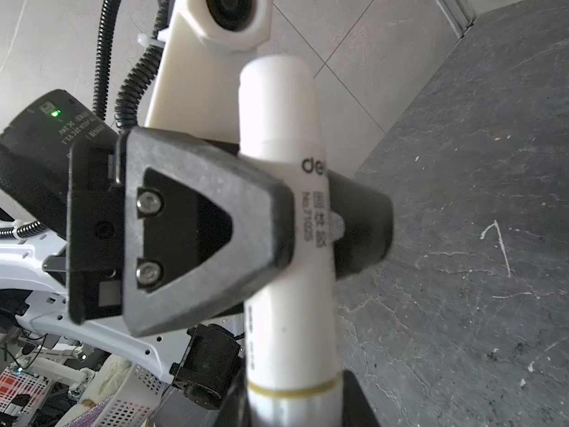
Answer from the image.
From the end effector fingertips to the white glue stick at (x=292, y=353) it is 3.2 cm.
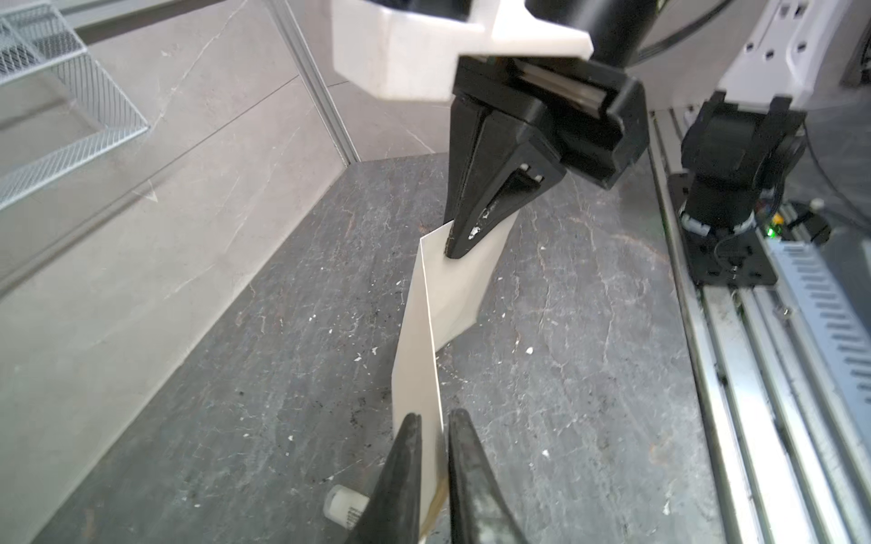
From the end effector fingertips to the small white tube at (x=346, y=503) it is 26.1 cm.
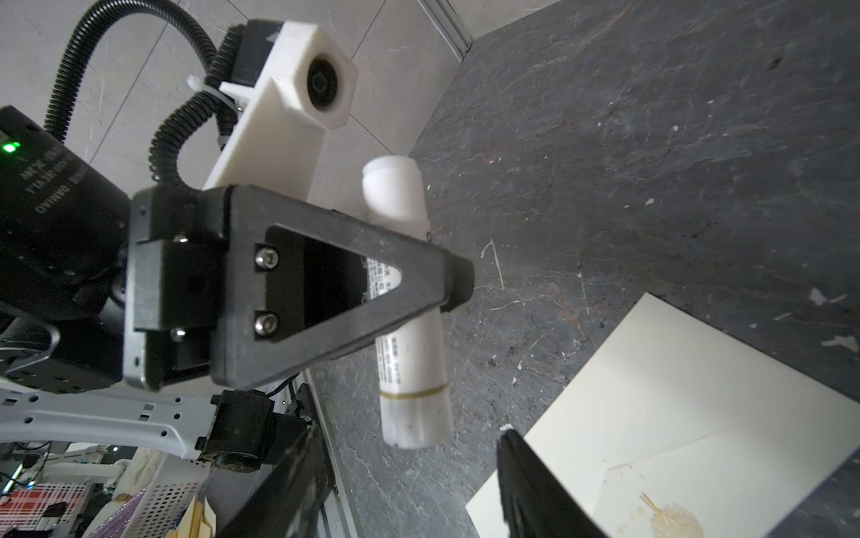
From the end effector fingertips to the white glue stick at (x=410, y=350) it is 2.6 cm.
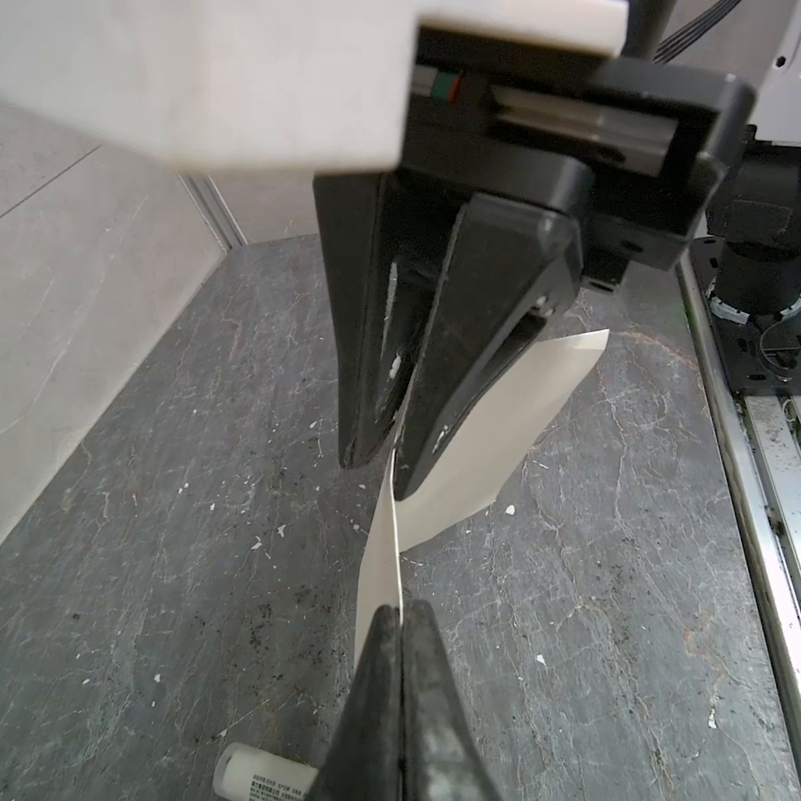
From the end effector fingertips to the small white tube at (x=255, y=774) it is 25.7 cm.
